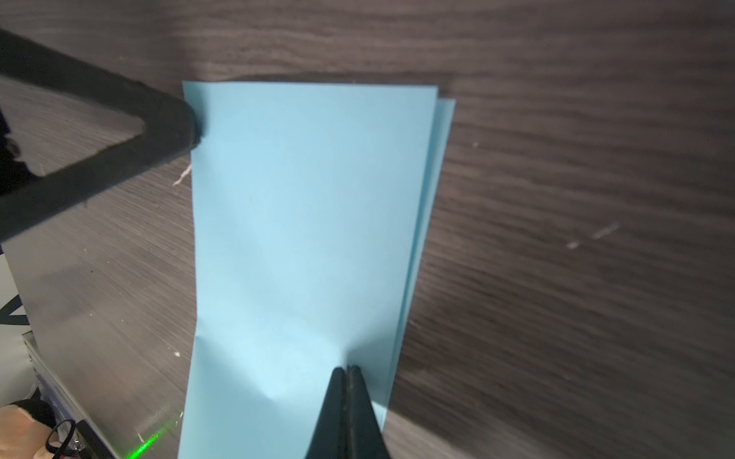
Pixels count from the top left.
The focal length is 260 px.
<question>From the camera's point of view, is the spot at (373, 56) or the spot at (152, 45) farther away?</question>
<answer>the spot at (152, 45)</answer>
<question>From the camera's point of view, is the spot at (456, 358) or the spot at (183, 384) farther away?</question>
<answer>the spot at (183, 384)</answer>
<question>how far between the spot at (183, 384) and the paper seen at (310, 218)</question>
<answer>approx. 0.165 m</answer>
